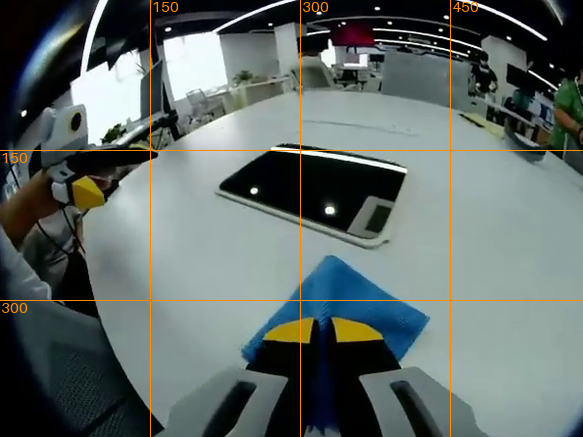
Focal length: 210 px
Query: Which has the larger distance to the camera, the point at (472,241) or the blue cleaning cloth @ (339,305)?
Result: That's the point at (472,241).
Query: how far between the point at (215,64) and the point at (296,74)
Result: Straight line: 392.1 centimetres.
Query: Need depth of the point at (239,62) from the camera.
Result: It's roughly 430.0 centimetres from the lens.
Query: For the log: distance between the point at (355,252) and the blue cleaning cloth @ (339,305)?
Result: Just about 6.6 centimetres.
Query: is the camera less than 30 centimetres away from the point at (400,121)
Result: no
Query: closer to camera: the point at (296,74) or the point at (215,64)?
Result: The nearer one is the point at (296,74).
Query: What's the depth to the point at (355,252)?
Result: 17.2 centimetres from the camera.
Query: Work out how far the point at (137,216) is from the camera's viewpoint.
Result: It's 29.0 centimetres away.
